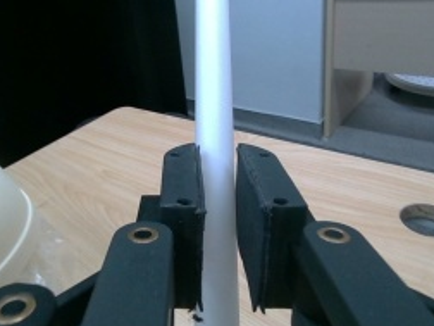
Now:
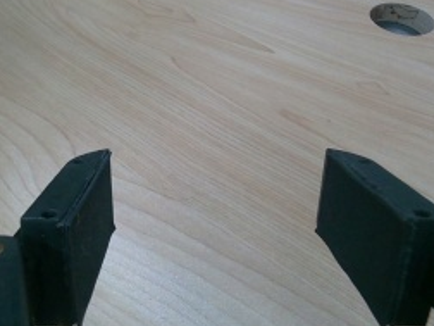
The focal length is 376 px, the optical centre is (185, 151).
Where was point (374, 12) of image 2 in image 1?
[404, 213]
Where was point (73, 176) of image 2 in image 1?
on the gripper
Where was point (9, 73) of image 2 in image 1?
hidden
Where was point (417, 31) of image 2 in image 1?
out of view
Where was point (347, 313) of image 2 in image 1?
out of view
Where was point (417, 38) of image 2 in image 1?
out of view
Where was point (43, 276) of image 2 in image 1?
on the gripper
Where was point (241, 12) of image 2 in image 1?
hidden
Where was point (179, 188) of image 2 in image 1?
out of view
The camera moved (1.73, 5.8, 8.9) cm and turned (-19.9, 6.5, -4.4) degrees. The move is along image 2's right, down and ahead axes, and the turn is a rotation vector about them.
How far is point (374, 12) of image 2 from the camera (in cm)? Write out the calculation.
Match in image 1: (404, 213)
Lens distortion: small
Corrected for the turn = (404, 213) rotated by (19.9, -6.5, 4.4) degrees = (349, 96)
Disparity in y = 96 - 12 = 84 px
Pixels from centre = 96 - 151 = -55 px
Depth = (focal length * move down - pixels from centre * move ahead) / disparity = (376 * 5.8 - (-55) * 8.9) / 84 = (2180.8 - (-489.5)) / 84 = 2670.3 / 84 = 31.8 cm
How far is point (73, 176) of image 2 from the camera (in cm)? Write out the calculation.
Match in image 1: it moves with the camera, so can't triangulate
Depth by eye ~ 8.7 cm
